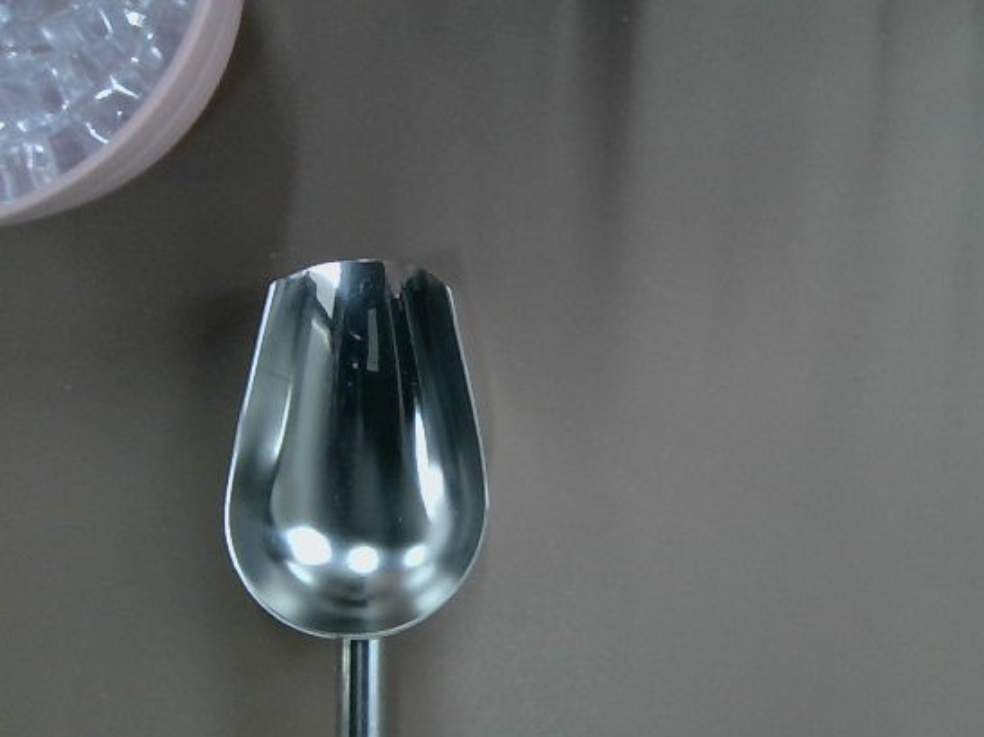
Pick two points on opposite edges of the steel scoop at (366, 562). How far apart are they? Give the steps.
True size ≈ 8.8 cm
Opposite edges: (228, 539), (462, 578)
Size in pixels = sqrt((462 - 228)^2 + (578 - 539)^2) = 237 px
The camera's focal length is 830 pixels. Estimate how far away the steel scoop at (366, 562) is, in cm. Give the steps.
Distance from the camera = focal length * true size / size in pixels = 830 * 8.8 / 237 = 30.8 cm
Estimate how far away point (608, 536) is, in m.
0.358
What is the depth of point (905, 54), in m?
0.345
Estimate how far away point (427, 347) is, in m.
0.327
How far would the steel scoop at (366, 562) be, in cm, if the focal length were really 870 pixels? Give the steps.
Distance from the camera = focal length * true size / size in pixels = 870 * 8.8 / 237 = 32.3 cm
